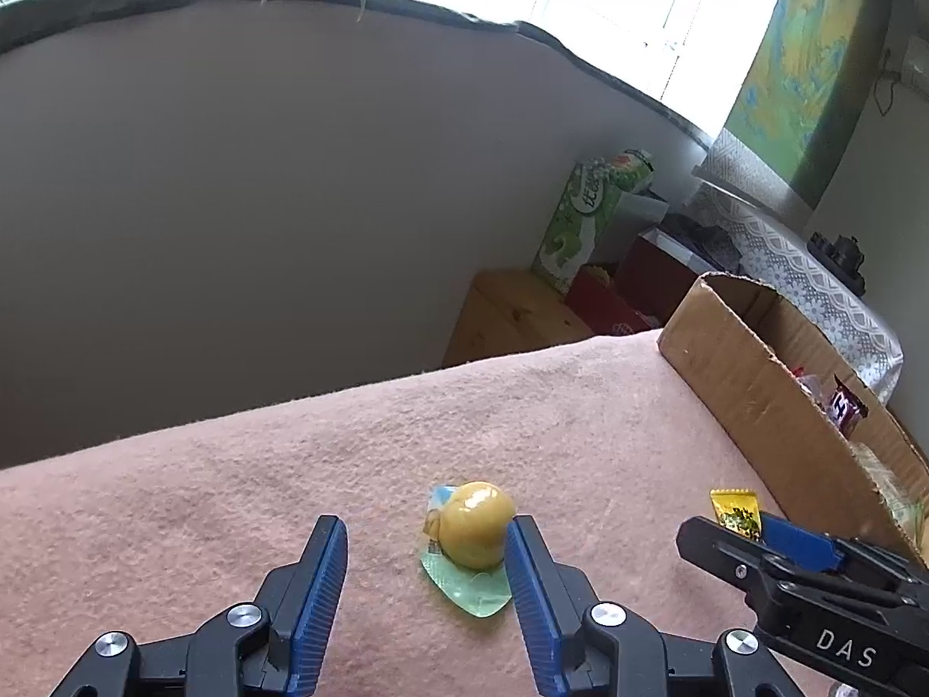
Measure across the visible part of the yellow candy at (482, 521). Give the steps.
Actual size ≈ 2.8 cm
Endpoints: (447, 556), (509, 495)
Size in the image = √((509 - 447)² + (556 - 495)²) = 87 px
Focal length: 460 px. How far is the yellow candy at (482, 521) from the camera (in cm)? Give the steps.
Distance from the camera = focal length · actual size / size in the image = 460 · 2.8 / 87 = 14.8 cm
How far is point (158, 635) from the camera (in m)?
0.10
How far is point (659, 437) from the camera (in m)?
0.22
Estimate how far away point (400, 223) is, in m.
0.64
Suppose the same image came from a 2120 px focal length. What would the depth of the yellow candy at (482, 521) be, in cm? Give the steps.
Distance from the camera = focal length · actual size / size in the image = 2120 · 2.8 / 87 = 68.2 cm
